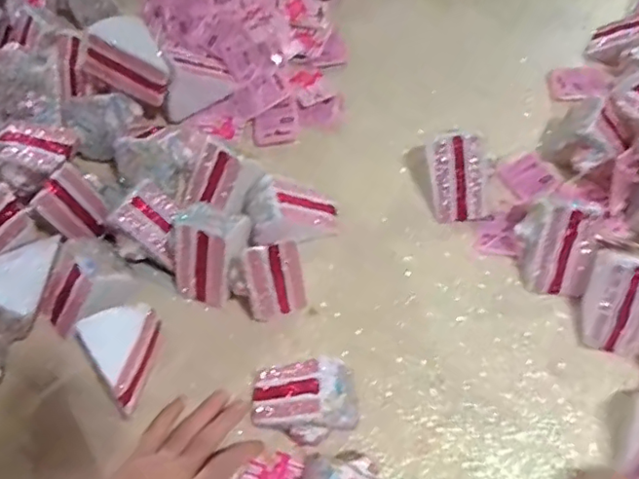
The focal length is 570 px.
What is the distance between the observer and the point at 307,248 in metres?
0.557

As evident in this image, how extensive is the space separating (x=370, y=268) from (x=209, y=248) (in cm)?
16.4

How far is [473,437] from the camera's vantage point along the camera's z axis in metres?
0.497

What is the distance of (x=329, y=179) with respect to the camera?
58.4 centimetres

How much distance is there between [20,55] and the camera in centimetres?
59.5

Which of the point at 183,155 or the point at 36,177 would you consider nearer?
the point at 36,177

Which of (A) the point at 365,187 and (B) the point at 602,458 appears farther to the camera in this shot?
(A) the point at 365,187

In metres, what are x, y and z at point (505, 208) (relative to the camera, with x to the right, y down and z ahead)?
(0.186, -0.031, 0.574)

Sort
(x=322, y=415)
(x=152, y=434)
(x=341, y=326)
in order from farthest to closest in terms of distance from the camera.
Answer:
(x=341, y=326) → (x=152, y=434) → (x=322, y=415)

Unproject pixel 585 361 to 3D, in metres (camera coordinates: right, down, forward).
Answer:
(0.237, 0.109, 0.512)

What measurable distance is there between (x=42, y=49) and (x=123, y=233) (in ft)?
0.793

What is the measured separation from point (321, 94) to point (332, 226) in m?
0.156

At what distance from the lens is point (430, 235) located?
22.66 inches

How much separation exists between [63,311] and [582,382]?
0.464 meters

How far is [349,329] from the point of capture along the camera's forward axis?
1.774 ft

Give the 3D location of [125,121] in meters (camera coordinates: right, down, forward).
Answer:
(-0.196, -0.119, 0.575)

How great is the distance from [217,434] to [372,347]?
6.29 inches

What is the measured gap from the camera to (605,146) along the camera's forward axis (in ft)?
1.788

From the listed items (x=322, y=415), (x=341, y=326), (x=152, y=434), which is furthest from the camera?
(x=341, y=326)

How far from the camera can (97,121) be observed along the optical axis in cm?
55.9

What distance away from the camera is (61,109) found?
567 mm

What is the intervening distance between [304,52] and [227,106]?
0.354 feet

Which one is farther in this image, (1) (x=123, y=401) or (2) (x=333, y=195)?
(2) (x=333, y=195)
